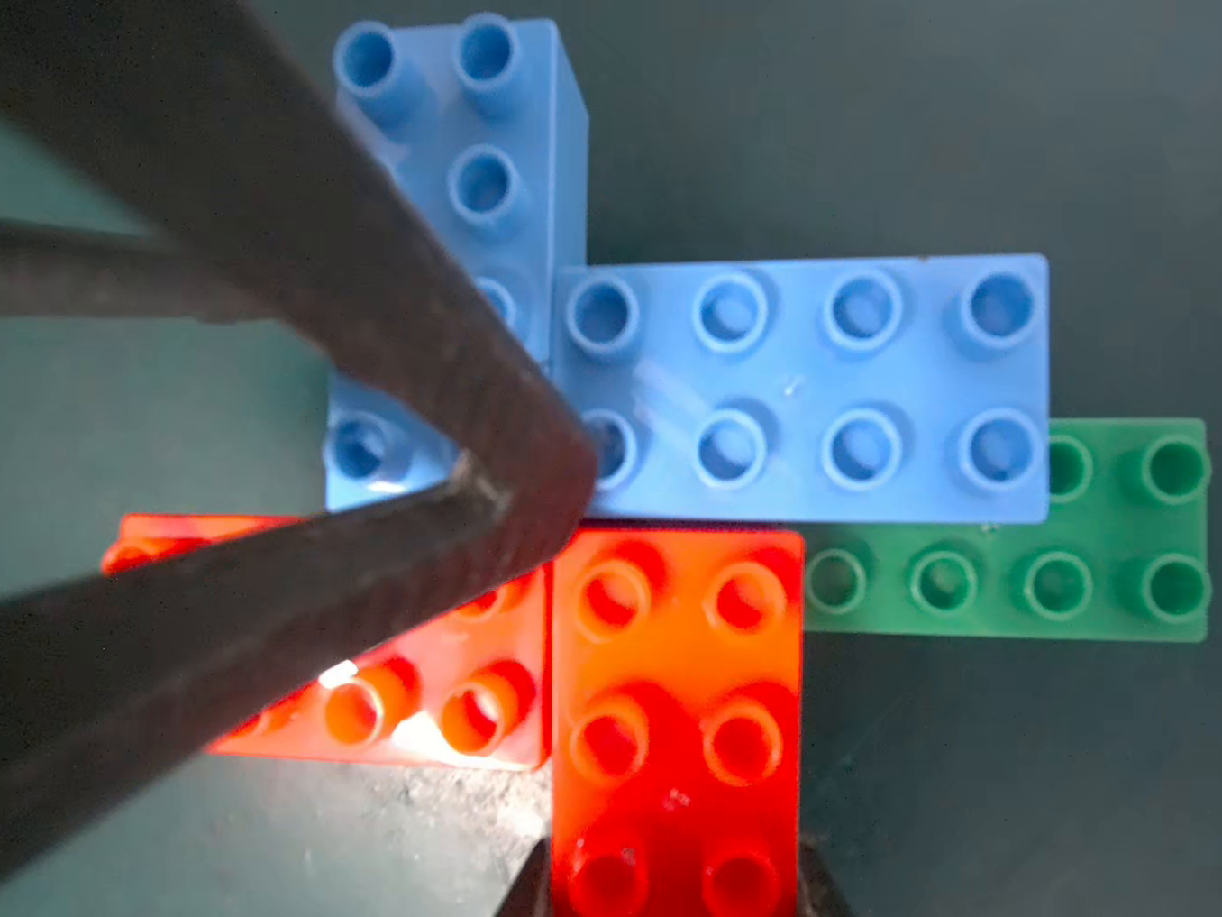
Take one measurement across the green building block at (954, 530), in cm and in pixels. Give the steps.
Real span ≈ 5.8 cm
Edge pixels: (799, 530), (1206, 530)
Span in the image = 1206 − 799 = 407 px
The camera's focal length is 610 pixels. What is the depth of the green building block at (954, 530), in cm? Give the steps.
Distance from the camera = focal length × real span / span in the image = 610 × 5.8 / 407 = 8.7 cm
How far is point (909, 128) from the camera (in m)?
0.12
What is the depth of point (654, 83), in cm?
12.7
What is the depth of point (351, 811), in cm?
12.8
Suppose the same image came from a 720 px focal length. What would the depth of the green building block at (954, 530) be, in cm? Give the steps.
Distance from the camera = focal length × real span / span in the image = 720 × 5.8 / 407 = 10.3 cm
